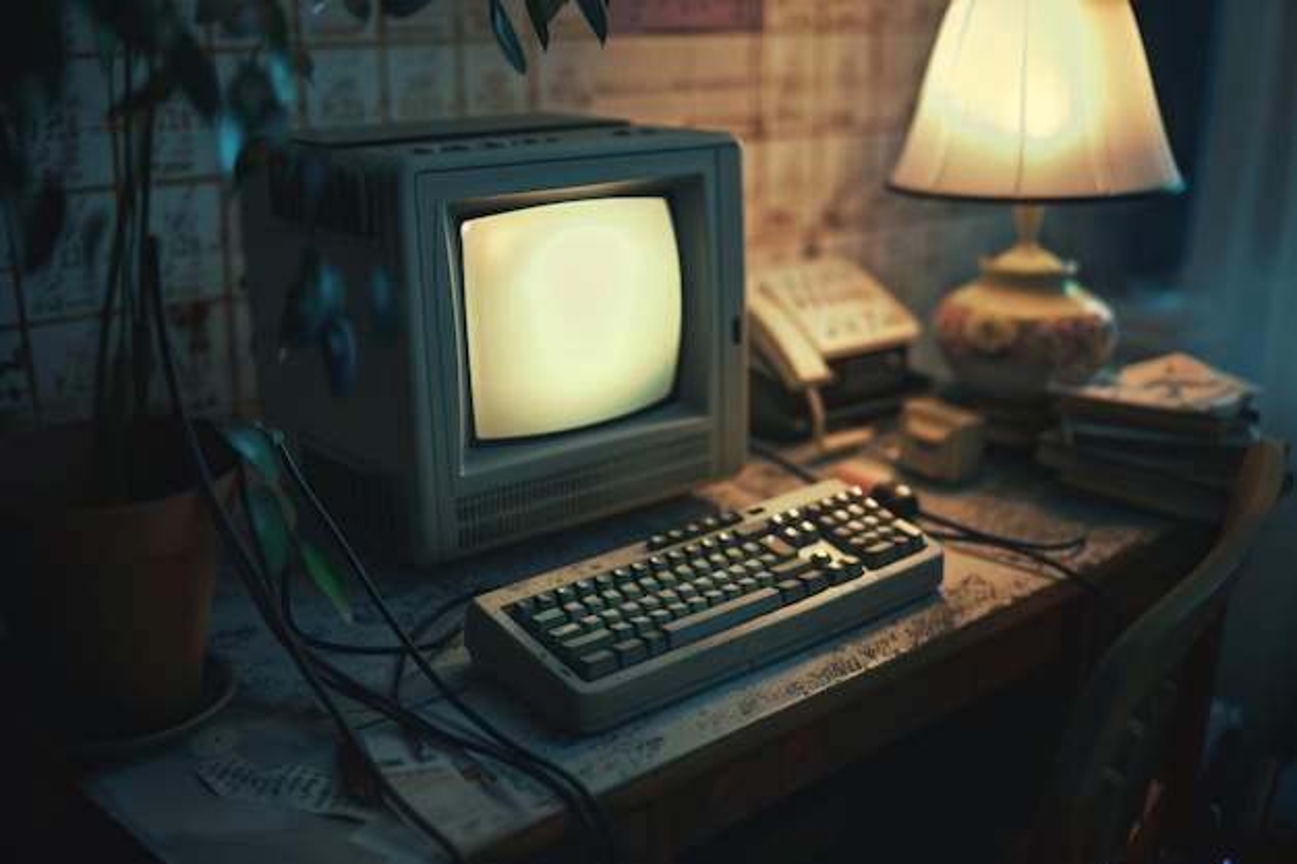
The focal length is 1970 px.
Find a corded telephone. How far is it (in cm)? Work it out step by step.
Pixel: (823, 347)
Edges: (792, 438), (852, 262)
Size in pixels = √((852 - 792)² + (438 - 262)²) = 186 px
Physical size ≈ 19.6 cm
Depth = focal length × physical size / size in pixels = 1970 × 19.6 / 186 = 207.6 cm
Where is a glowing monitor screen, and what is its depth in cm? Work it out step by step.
Pixel: (570, 313)
Edges: (498, 440), (637, 197)
Size in pixels = √((637 - 498)² + (440 - 197)²) = 280 px
Physical size ≈ 24.5 cm
Depth = focal length × physical size / size in pixels = 1970 × 24.5 / 280 = 172.4 cm
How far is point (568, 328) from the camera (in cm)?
172.4
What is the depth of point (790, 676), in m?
1.52
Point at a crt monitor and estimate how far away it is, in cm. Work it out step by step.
Pixel: (508, 322)
Edges: (255, 342), (740, 305)
Size in pixels = √((740 - 255)² + (342 - 305)²) = 486 px
Physical size ≈ 42.0 cm
Depth = focal length × physical size / size in pixels = 1970 × 42.0 / 486 = 170.2 cm
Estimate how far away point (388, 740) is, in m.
1.43
